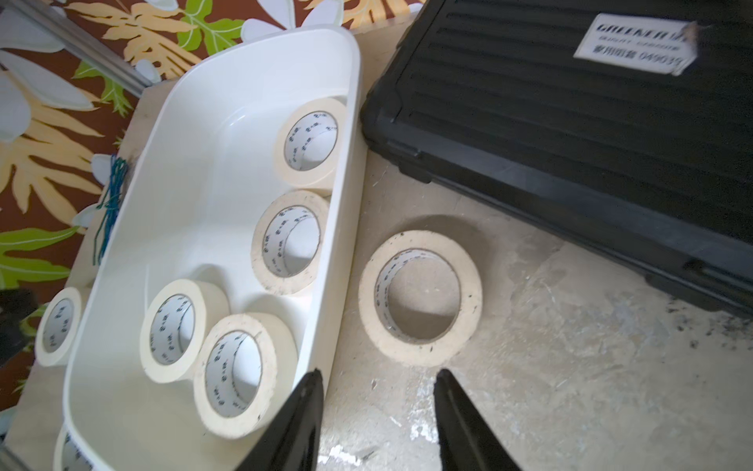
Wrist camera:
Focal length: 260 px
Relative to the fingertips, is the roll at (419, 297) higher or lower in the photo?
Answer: The roll at (419, 297) is higher in the photo.
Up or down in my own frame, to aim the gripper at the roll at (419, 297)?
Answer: It's down.
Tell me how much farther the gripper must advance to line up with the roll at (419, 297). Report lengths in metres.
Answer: Estimated 0.158 m.
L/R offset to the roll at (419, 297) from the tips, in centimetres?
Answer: 4.6 cm right, more or less.
